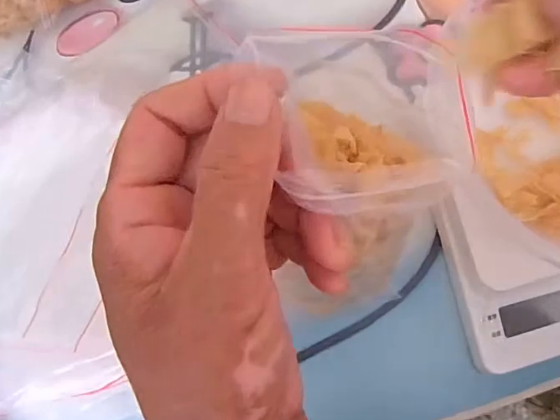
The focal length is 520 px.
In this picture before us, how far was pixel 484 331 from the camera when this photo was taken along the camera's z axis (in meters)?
0.257

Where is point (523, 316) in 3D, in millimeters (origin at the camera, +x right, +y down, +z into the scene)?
(133, 59, 259)

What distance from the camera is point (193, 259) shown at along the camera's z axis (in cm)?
13.8

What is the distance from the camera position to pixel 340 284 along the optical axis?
173mm

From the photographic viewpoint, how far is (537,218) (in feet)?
0.802

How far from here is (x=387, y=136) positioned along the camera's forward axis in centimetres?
22.0

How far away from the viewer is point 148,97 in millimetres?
169

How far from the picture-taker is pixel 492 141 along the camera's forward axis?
266mm

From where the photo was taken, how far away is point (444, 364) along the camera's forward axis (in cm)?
28.1

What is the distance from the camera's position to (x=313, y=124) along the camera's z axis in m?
0.188
